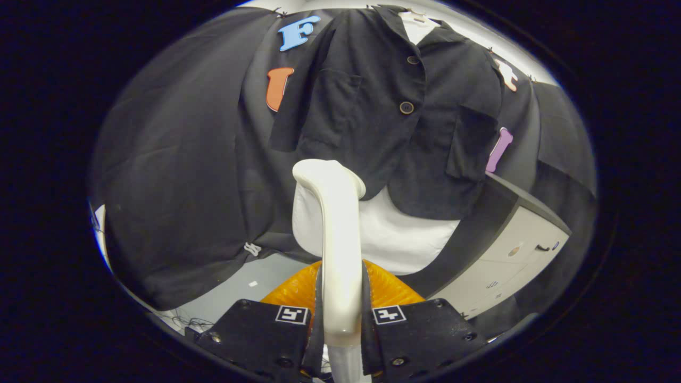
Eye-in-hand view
Prompt: What's the additional depth of the surface at [305, 241] compared with the surface at [300, 109]? Roughly is fine. Reply in plain English.
Response: by 9 centimetres

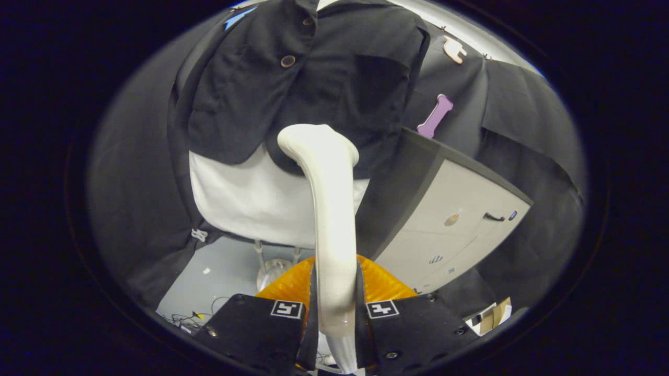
Prompt: What's the additional depth of the surface at [472, 221] compared with the surface at [319, 114]? Roughly is fine. Reply in plain English.
Response: by 5 centimetres

